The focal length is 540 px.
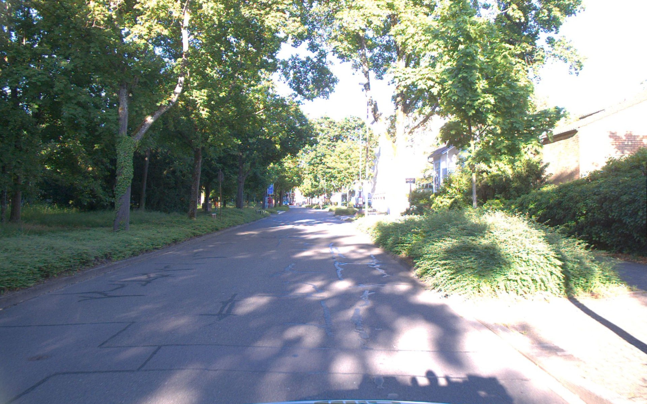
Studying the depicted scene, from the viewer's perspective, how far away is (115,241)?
15.0m

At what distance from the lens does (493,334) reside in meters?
6.59

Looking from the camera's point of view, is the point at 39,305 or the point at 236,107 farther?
the point at 236,107

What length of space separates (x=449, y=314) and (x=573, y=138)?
58.1 feet

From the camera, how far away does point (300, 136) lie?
44.8 m

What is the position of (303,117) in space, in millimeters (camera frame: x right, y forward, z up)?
(-2076, 45438, 6479)

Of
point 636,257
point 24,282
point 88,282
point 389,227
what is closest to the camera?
point 24,282

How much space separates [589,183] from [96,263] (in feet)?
44.6

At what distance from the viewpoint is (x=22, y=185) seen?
21.9 metres

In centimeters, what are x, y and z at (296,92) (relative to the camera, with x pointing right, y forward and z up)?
(-180, 3051, 567)

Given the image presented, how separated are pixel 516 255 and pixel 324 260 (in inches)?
264

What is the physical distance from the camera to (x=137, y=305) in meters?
8.27

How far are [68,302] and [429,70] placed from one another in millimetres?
9831

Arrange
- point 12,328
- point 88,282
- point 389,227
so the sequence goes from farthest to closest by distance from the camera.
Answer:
1. point 389,227
2. point 88,282
3. point 12,328

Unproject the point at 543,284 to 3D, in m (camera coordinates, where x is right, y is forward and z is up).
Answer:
(3.36, 8.51, -1.29)

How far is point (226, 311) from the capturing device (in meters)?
7.55

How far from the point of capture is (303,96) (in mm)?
30469

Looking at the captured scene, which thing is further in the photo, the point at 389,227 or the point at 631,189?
the point at 389,227

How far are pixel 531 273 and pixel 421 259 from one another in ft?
12.0

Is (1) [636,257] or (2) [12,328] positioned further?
(1) [636,257]

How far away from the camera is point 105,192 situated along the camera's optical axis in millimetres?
39016

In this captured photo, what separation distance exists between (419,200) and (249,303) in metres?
46.6

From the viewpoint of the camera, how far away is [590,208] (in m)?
14.3
